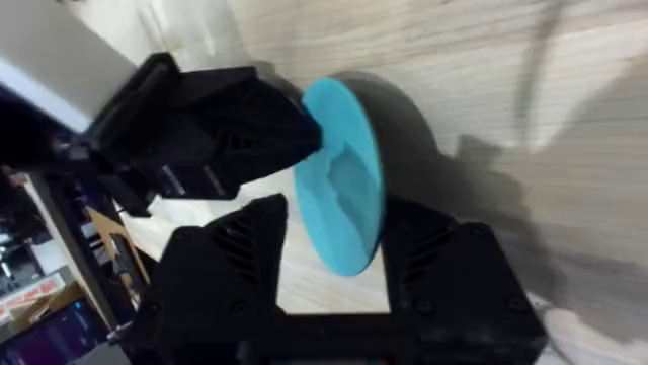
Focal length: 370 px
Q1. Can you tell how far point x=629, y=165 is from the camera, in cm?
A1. 13.6

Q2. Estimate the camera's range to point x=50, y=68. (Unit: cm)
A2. 20.2

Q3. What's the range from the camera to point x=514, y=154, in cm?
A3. 16.3

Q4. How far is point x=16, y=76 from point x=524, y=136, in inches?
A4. 9.9

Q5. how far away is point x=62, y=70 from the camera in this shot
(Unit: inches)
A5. 8.1

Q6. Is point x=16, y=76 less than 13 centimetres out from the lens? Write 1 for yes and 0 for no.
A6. 0

